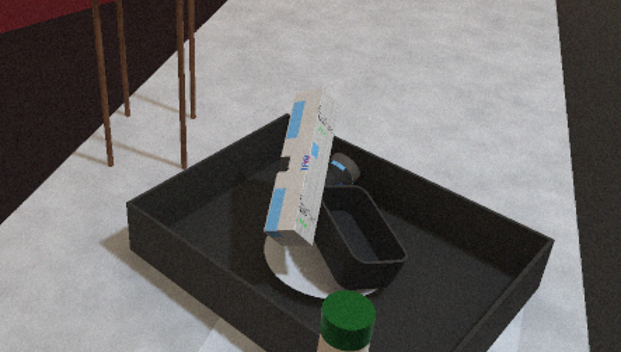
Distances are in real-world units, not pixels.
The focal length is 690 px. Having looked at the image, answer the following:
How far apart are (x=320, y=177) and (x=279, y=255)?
114 millimetres

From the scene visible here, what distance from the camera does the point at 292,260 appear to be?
2.824 ft

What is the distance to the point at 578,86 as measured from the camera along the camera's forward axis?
2.717m

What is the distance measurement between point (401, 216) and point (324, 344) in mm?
563

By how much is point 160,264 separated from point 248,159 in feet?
0.727

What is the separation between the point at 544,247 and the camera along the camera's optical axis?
814 mm

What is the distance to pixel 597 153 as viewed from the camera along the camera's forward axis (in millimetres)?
2331

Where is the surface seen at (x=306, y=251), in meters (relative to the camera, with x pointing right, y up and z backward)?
(-0.006, -0.094, -0.875)

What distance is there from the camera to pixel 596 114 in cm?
254.6

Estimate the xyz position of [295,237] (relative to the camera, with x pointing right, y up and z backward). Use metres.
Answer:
(-0.018, -0.069, -0.779)

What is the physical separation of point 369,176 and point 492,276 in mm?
204

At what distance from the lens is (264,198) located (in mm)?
963

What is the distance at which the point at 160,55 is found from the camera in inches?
106.34

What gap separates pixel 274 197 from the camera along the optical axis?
79.8 cm

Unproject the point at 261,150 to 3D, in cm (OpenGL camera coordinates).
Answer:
(-7.1, 3.6, -99.5)

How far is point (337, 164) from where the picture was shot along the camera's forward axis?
35.63 inches
